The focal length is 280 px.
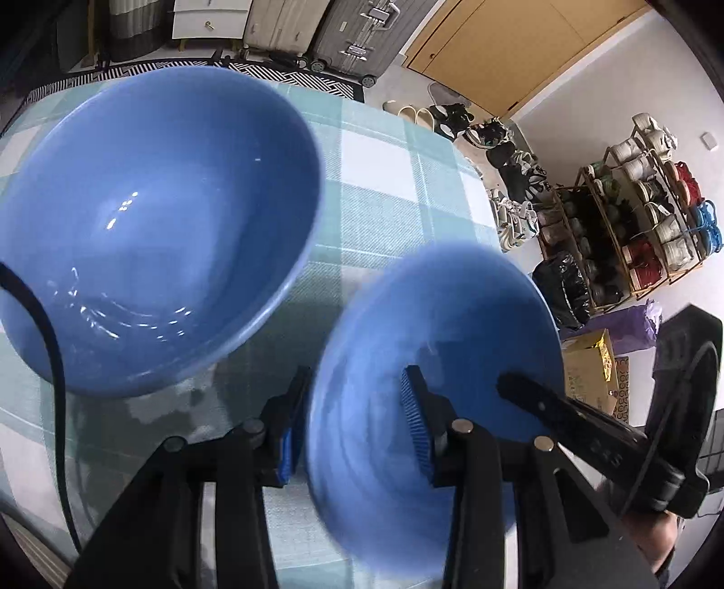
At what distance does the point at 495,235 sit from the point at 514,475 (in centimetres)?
29.3

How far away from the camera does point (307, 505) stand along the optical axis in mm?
144

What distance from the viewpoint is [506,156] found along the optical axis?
47.73 inches

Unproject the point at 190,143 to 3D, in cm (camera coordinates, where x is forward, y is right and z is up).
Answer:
(12.8, -10.5, 9.8)

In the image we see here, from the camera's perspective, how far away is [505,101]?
1.38 m

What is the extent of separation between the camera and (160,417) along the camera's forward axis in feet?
0.40

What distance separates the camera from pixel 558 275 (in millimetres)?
684

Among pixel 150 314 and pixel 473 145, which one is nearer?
pixel 150 314

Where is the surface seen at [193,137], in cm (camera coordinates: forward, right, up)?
(12.6, -10.2, 10.0)

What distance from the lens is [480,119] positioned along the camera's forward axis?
4.538 ft

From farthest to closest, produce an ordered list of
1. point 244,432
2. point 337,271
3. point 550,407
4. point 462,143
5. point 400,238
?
point 462,143, point 400,238, point 337,271, point 550,407, point 244,432

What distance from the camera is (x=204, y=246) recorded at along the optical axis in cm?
15.2

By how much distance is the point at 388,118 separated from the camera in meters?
0.28

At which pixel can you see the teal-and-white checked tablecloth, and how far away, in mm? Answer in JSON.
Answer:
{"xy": [384, 181], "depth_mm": 241}

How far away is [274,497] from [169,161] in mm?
225

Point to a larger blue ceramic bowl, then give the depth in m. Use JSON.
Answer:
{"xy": [149, 217], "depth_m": 0.136}

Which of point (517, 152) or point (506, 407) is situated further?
point (517, 152)

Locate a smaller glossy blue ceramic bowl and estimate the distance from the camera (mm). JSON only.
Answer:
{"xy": [452, 325], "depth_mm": 167}

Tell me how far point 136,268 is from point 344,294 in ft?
0.47

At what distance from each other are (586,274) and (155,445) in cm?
143.4
